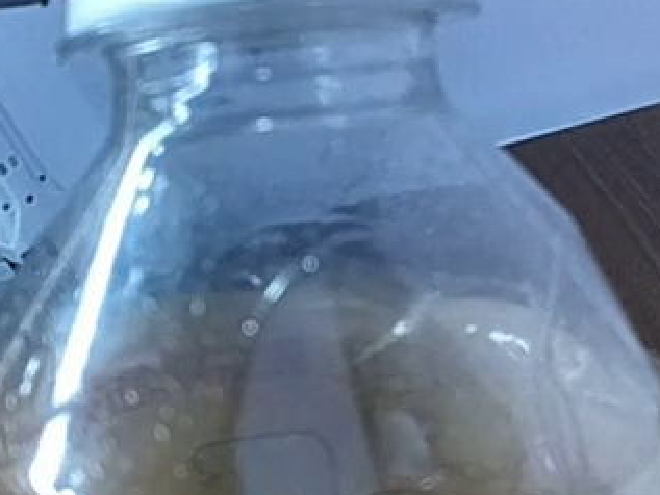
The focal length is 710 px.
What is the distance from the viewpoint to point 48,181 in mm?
494

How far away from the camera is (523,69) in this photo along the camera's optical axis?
0.685 meters

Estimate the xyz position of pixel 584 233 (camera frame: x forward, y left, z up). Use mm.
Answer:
(561, -210, 10)

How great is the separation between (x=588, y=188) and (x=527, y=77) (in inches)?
6.06

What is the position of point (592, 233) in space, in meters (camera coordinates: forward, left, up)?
(0.558, -0.217, 0.010)

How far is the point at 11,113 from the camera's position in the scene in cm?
69.0

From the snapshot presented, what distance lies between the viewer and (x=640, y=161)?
0.606 meters

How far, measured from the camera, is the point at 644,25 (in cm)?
66.5

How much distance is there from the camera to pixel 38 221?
483 mm

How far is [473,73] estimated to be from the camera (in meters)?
0.683

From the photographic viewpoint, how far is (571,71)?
2.267 feet

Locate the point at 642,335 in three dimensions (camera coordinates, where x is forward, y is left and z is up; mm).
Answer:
(468, -222, -64)

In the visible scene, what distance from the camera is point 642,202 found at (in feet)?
1.858
